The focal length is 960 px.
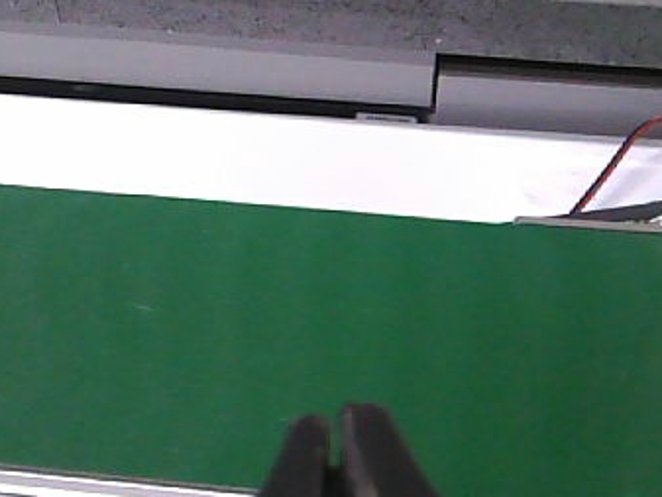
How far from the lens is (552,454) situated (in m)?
0.32

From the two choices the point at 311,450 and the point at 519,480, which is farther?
the point at 519,480

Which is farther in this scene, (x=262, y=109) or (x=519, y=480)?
(x=262, y=109)

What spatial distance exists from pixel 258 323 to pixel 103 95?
30.7cm

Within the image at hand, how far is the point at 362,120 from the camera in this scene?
609 millimetres

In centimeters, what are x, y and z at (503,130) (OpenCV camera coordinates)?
(10.9, -7.4, 60.5)

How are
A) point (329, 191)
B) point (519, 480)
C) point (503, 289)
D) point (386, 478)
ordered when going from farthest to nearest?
point (329, 191) → point (503, 289) → point (519, 480) → point (386, 478)

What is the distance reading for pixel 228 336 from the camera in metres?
0.37

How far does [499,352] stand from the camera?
0.36 meters

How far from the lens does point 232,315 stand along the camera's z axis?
0.38 metres

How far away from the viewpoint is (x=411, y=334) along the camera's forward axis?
1.204 ft

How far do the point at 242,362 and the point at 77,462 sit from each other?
68mm

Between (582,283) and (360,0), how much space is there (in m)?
0.24

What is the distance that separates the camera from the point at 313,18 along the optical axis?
556 mm

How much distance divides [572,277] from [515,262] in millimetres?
23

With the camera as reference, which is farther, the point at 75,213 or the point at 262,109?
the point at 262,109

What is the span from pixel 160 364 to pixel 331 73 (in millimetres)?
293

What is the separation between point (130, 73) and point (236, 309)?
283mm

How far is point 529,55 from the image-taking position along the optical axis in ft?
1.81

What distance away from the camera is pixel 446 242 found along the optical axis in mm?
408

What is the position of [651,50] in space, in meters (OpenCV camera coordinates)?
(0.179, -0.111, 0.541)

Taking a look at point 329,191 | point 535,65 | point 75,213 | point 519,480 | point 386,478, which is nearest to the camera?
point 386,478

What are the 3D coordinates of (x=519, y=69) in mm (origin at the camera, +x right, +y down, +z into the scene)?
(115, -109, 588)
